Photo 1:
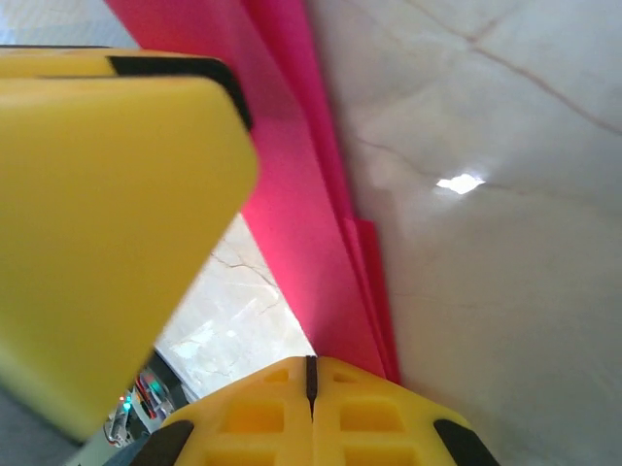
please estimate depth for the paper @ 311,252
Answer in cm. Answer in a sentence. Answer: From the lens, the paper @ 311,252 is about 7.5cm away.
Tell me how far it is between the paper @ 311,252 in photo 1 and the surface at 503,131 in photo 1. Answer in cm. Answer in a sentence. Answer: The distance separating the paper @ 311,252 in photo 1 and the surface at 503,131 in photo 1 is roughly 4.1cm.
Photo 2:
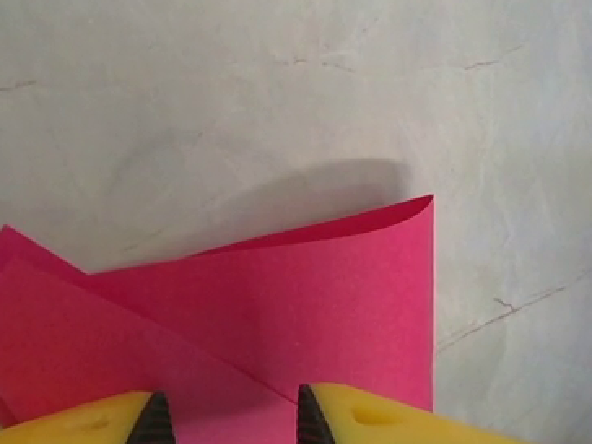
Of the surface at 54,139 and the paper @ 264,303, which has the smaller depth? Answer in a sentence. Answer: Between the paper @ 264,303 and the surface at 54,139, the nearer to the camera turns out to be the surface at 54,139.
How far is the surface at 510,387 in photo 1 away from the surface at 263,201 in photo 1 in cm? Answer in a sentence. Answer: Between the surface at 510,387 in photo 1 and the surface at 263,201 in photo 1, the distance is 5.5cm.
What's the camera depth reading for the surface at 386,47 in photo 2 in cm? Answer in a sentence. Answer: From the lens, the surface at 386,47 in photo 2 is about 10.4cm away.
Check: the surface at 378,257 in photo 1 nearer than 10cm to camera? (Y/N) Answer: Y
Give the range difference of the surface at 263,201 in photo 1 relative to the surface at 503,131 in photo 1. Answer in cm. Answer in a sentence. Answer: The surface at 263,201 in photo 1 is more remote from the camera than the surface at 503,131 in photo 1 by 3.4cm.
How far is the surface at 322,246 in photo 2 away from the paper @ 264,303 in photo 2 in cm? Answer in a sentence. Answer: The surface at 322,246 in photo 2 and the paper @ 264,303 in photo 2 are 1.3cm apart.
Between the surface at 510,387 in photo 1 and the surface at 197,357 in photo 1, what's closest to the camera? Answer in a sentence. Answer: Between the surface at 197,357 in photo 1 and the surface at 510,387 in photo 1, the nearer to the camera turns out to be the surface at 510,387 in photo 1.
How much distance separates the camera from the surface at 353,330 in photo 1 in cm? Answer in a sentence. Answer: The range from the camera to the surface at 353,330 in photo 1 is 7.7cm.
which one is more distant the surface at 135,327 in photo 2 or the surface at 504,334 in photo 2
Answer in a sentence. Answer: Measured from the camera, the farther of the surface at 135,327 in photo 2 and the surface at 504,334 in photo 2 is the surface at 504,334 in photo 2.
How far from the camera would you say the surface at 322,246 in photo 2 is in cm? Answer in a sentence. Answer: Judging by eye, the surface at 322,246 in photo 2 is 10.2cm from the camera.
